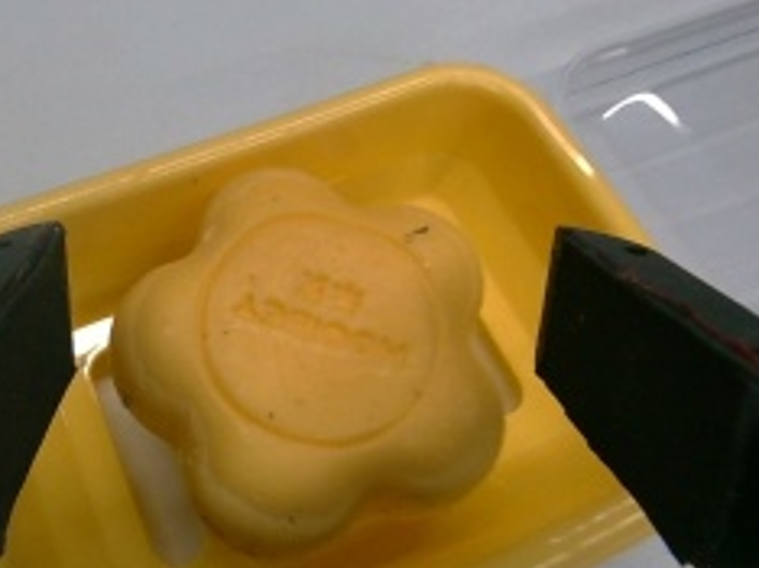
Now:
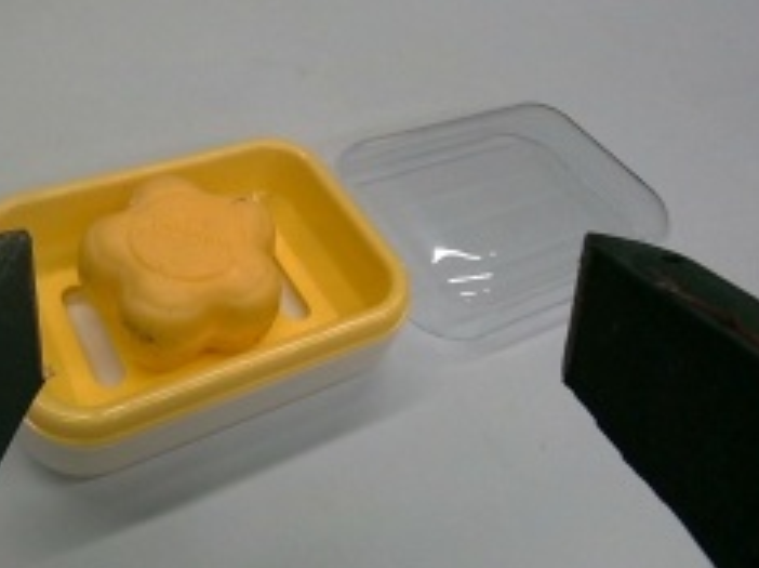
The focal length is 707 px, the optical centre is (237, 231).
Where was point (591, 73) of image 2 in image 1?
out of view
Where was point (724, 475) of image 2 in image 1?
on the gripper
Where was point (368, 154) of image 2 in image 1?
[594, 54]
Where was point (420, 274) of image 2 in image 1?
hidden
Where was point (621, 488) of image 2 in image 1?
out of view
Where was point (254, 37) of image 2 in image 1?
out of view
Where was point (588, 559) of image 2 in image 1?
out of view
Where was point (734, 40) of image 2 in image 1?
out of view
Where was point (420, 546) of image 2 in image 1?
out of view
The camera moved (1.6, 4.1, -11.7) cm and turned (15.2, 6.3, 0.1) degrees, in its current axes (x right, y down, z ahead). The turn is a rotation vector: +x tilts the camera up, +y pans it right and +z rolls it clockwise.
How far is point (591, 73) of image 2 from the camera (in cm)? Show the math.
In image 1: out of view, so can't triangulate
Depth by eye ≈ 40.7 cm
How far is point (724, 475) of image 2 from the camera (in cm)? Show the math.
In image 1: it moves with the camera, so can't triangulate
Depth by eye ≈ 7.0 cm
